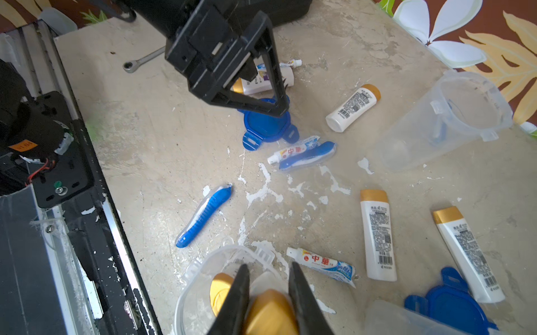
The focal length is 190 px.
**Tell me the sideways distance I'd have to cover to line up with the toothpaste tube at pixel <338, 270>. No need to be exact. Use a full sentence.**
Relative to the jaws, the side-to-side position of the toothpaste tube at pixel <338, 270> is 10 cm right.

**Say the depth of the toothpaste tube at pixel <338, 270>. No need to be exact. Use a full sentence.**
The photo places the toothpaste tube at pixel <338, 270> at a depth of 26 cm.

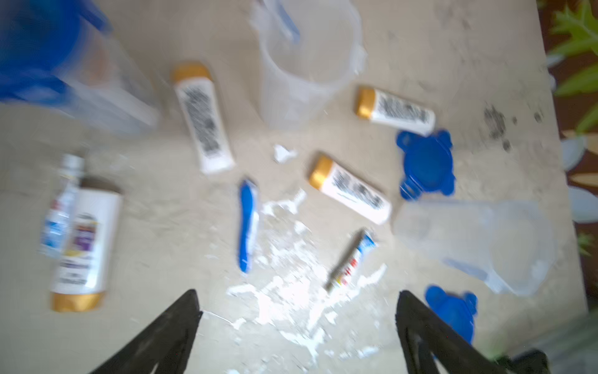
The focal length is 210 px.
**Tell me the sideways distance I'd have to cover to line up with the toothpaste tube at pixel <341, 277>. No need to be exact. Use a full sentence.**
Relative to the jaws, the side-to-side position of the toothpaste tube at pixel <341, 277> is 6 cm right.

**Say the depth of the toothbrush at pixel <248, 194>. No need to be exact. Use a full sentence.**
The photo places the toothbrush at pixel <248, 194> at a depth of 26 cm.

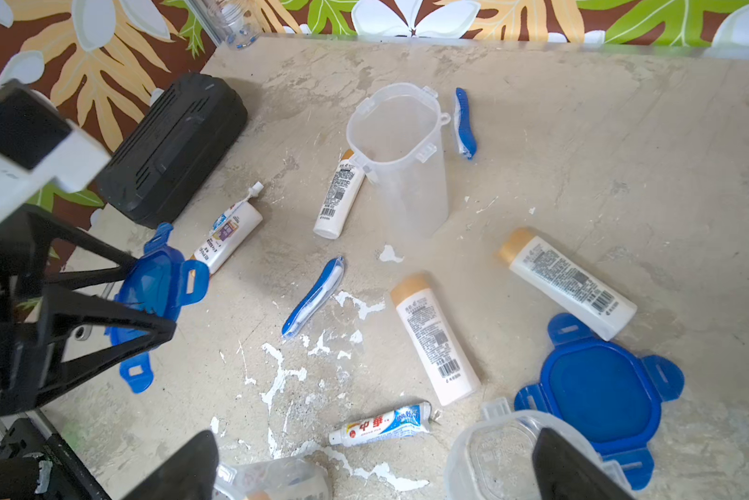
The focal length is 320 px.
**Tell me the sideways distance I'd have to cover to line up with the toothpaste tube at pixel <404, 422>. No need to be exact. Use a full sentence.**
Relative to the jaws, the side-to-side position of the toothpaste tube at pixel <404, 422> is 3 cm right.

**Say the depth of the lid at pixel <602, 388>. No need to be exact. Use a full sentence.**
The photo places the lid at pixel <602, 388> at a depth of 27 cm.

